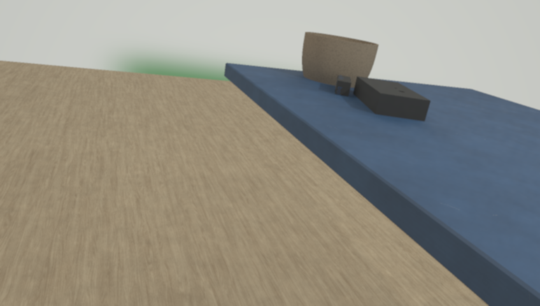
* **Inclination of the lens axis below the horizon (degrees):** 19
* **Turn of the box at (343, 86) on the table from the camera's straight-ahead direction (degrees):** 6
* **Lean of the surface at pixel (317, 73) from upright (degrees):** 16
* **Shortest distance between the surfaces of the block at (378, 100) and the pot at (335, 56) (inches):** 2.1
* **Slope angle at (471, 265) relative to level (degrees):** 90
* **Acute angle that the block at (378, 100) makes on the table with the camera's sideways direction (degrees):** 88
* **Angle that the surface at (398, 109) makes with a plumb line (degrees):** 0
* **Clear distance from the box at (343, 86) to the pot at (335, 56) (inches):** 0.6
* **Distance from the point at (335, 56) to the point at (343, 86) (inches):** 3.8
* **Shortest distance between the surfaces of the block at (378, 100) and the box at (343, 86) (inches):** 0.4
